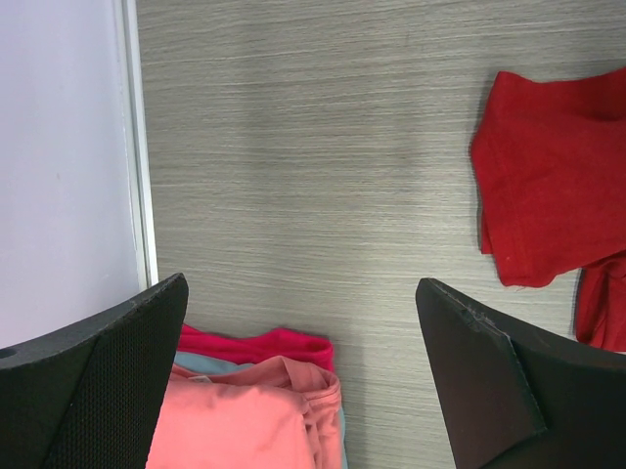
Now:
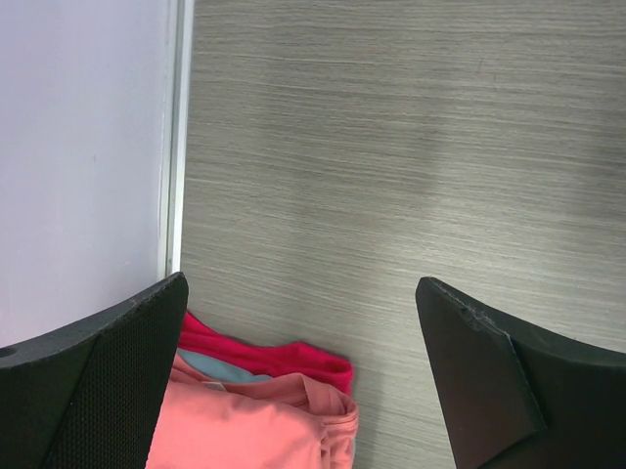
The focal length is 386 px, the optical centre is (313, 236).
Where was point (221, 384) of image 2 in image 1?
[207, 377]
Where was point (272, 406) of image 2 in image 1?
[255, 390]
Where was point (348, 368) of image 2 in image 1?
[328, 346]
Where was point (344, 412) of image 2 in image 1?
[326, 386]
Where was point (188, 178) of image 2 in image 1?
[153, 185]
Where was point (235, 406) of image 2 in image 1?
[220, 395]
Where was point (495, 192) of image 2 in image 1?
[440, 156]
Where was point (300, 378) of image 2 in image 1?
[281, 360]
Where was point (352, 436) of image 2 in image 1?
[337, 408]
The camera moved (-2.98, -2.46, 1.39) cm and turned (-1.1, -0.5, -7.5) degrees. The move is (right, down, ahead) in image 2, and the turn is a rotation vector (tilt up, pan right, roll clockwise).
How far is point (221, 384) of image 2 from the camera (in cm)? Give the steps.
Match in image 1: (207, 377)
Lens distortion: small
Without the rotation = (207, 377) rotated by (1.1, 0.5, 7.5) degrees = (194, 354)
Parallax in y = 354 - 384 = -30 px
Pixels from centre = 354 - 236 = 118 px
Depth = (focal length * move down - pixels from centre * move ahead) / parallax = (386 * (-2.46) - 118 * 1.39) / (-30) = (-949.56 - 164.02) / (-30) = -1113.58 / (-30) = 37.1 cm
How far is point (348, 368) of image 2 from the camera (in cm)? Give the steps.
Match in image 1: (328, 346)
Lens distortion: small
Without the rotation = (328, 346) rotated by (1.1, 0.5, 7.5) degrees = (317, 339)
Parallax in x = 317 - 348 = -31 px
Pixels from centre = 317 - 313 = 4 px
Depth = (focal length * move right - pixels from centre * move ahead) / parallax = (386 * (-2.98) - 4 * 1.39) / (-31) = (-1150.28 - 5.56) / (-31) = -1155.84 / (-31) = 37.3 cm
